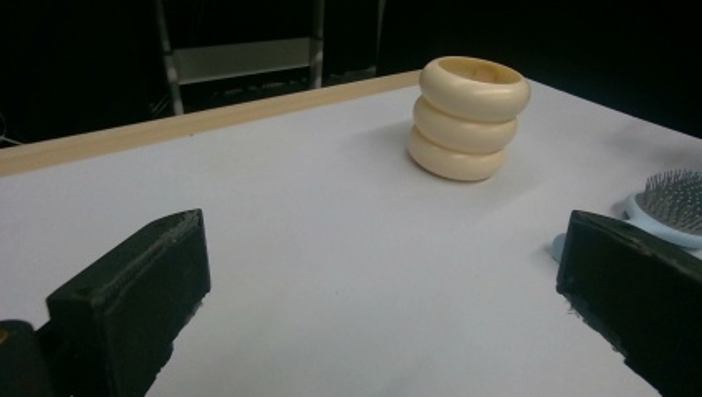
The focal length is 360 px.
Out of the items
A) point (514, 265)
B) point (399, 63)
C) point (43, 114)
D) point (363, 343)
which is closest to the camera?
point (363, 343)

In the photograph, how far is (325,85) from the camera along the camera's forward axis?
237.2 centimetres

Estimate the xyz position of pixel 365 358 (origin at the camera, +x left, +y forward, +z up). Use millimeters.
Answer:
(-8, 208, -92)

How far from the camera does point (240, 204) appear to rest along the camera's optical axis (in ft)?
0.99

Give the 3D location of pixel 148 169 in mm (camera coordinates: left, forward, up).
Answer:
(186, 328, 27)

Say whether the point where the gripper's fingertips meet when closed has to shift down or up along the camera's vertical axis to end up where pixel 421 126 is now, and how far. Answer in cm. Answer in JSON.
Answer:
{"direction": "up", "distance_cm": 7.8}

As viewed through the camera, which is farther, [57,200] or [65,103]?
[65,103]

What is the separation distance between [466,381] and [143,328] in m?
0.19

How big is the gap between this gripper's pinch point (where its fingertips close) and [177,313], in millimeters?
62

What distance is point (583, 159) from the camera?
435 millimetres

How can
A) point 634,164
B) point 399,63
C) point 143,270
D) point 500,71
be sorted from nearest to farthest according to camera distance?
point 143,270, point 500,71, point 634,164, point 399,63

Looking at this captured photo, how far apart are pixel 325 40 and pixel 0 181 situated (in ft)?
6.94

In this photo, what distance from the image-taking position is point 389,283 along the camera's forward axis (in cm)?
25.3

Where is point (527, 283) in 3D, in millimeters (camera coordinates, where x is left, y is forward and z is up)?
(-131, 267, -64)

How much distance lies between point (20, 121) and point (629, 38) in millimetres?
1797

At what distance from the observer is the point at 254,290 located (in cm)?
23.7

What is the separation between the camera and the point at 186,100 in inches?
76.05

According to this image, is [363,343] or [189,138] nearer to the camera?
[363,343]

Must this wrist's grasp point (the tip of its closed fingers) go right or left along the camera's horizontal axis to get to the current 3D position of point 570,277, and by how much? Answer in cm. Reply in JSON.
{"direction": "right", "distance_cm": 4.2}

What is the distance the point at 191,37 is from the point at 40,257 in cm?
163.5

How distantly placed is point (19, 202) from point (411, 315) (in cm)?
30.9

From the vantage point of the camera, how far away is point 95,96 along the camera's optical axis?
50.21 inches

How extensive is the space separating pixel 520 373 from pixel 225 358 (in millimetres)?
171

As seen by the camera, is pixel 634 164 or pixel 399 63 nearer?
pixel 634 164

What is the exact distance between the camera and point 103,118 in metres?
1.33

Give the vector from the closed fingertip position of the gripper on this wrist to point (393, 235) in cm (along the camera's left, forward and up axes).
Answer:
(-2.4, 17.9, -2.3)

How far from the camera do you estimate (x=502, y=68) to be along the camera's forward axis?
0.36m
